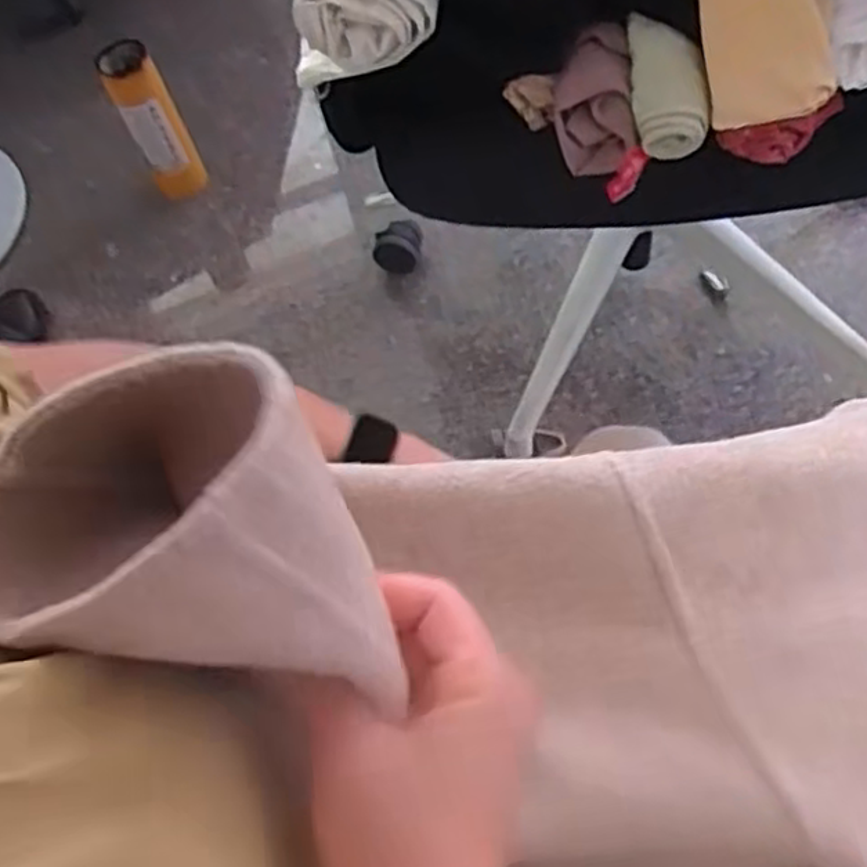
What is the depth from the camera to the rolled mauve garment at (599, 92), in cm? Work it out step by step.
Edge pixels: (591, 29), (606, 177)
True span parallel to the image plane ≈ 11.1 cm
Apparent span = √((606 − 591)² + (177 − 29)²) = 149 px
Focal length ≈ 900 px
Distance = focal length × true span ÷ apparent span = 900 × 11.1 ÷ 149 = 67.0 cm
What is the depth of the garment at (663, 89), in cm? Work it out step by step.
Edge pixels: (655, 21), (666, 162)
True span parallel to the image plane ≈ 10.3 cm
Apparent span = √((666 − 655)² + (162 − 21)²) = 141 px
Distance = focal length × true span ÷ apparent span = 900 × 10.3 ÷ 141 = 65.7 cm
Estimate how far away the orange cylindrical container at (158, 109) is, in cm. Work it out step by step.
Edge pixels: (112, 43), (194, 195)
True span parallel to the image plane ≈ 24.0 cm
Apparent span = √((194 − 112)² + (195 − 43)²) = 173 px
Distance = focal length × true span ÷ apparent span = 900 × 24.0 ÷ 173 = 124.9 cm
